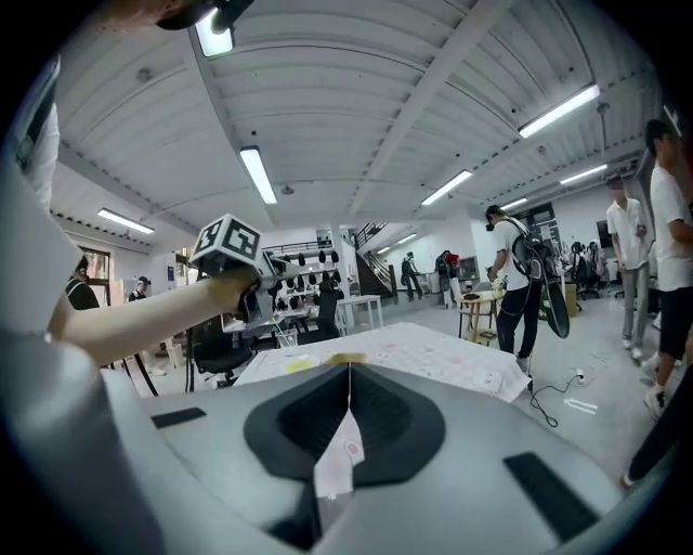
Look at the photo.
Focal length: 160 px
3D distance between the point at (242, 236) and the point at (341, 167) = 2.81 metres
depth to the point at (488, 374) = 0.30 metres
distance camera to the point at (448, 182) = 2.31 metres
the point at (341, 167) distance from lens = 2.38 metres
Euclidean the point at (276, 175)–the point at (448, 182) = 2.87 metres
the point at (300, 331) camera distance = 2.39 metres
